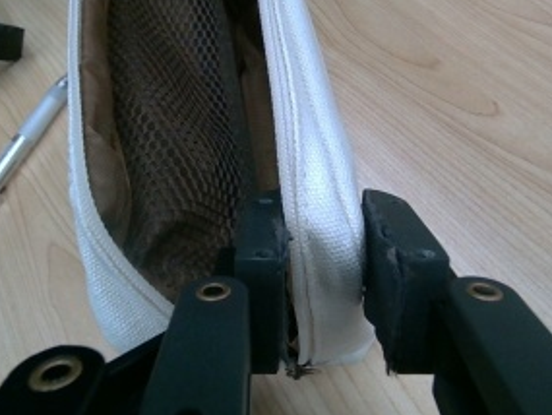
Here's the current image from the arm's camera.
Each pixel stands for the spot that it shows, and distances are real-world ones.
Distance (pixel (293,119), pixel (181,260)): 71mm
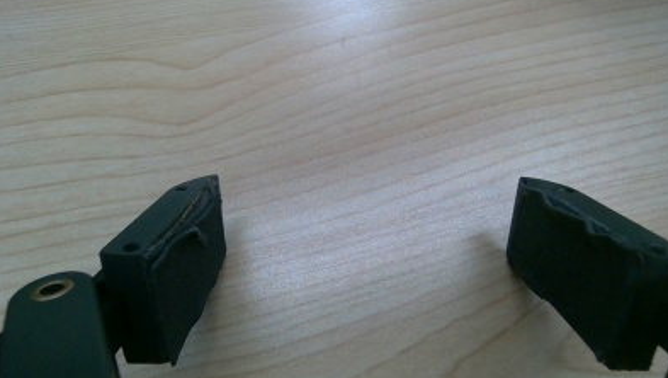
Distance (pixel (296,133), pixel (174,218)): 58mm
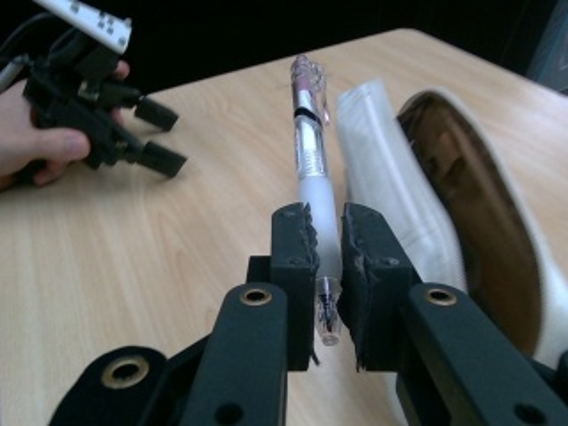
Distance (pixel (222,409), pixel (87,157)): 321mm
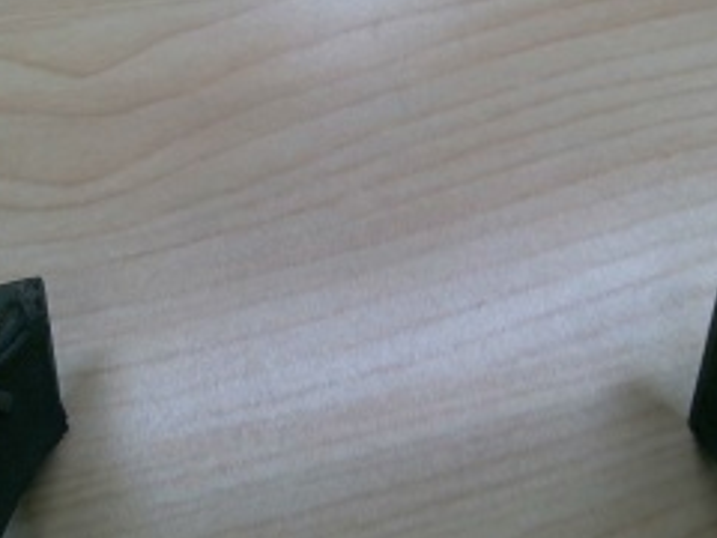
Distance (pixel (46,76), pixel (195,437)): 76mm
